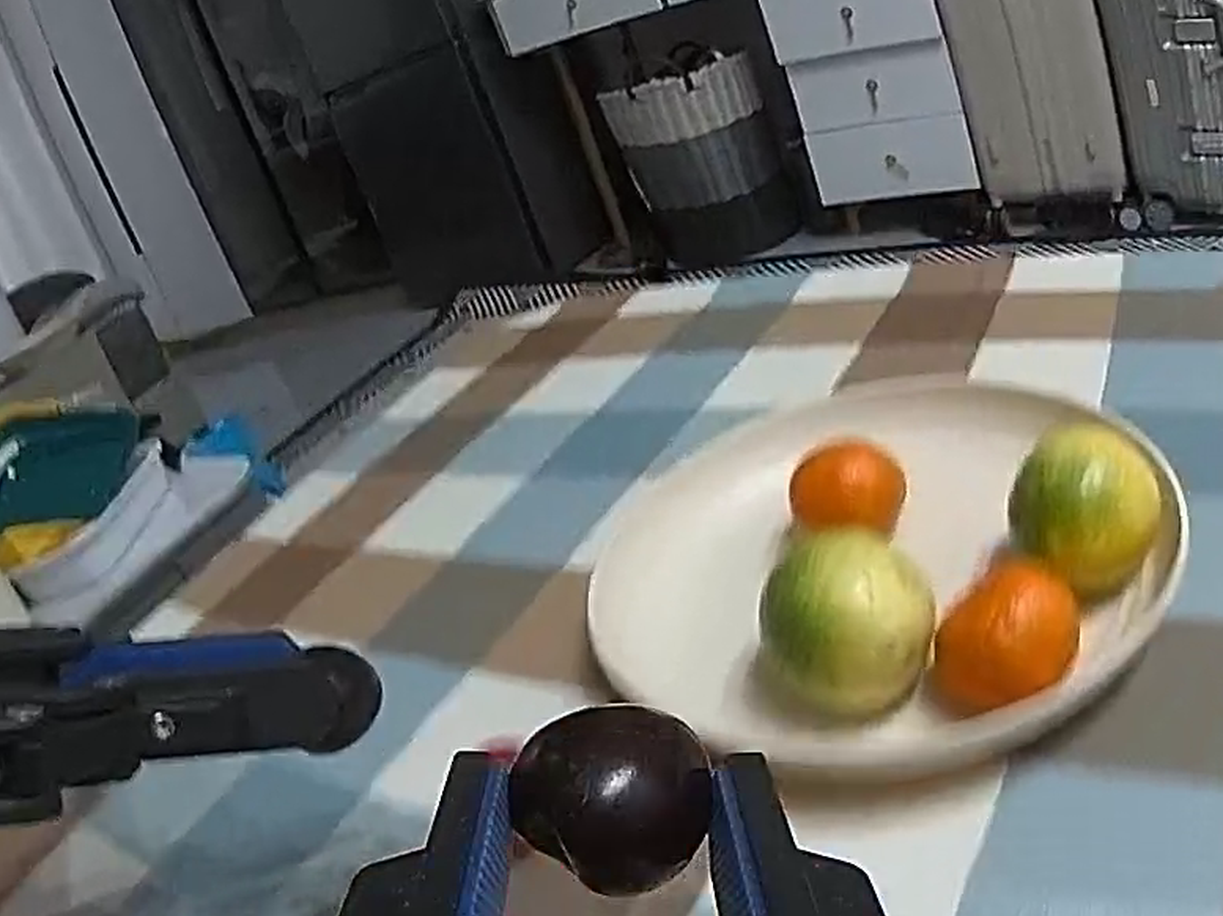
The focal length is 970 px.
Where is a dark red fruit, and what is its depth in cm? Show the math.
Pixel: (608, 790)
Opposite edges: (537, 733), (695, 850)
Apparent size = sqrt((695 - 537)**2 + (850 - 733)**2) = 197 px
Physical size ~ 2.5 cm
Distance = focal length * physical size / apparent size = 970 * 2.5 / 197 = 12.3 cm
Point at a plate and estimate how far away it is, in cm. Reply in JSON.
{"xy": [696, 542], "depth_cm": 36.0}
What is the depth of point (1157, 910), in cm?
18.6
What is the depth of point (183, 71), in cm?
258.5
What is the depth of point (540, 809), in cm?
12.1
